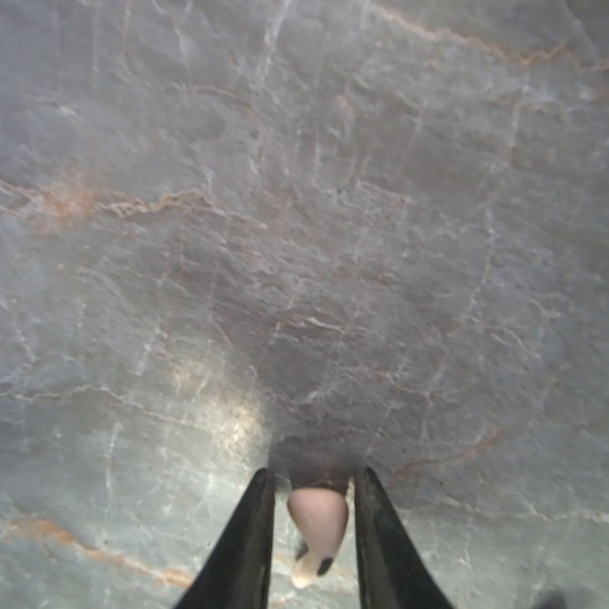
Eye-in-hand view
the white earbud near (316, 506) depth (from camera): 9 centimetres
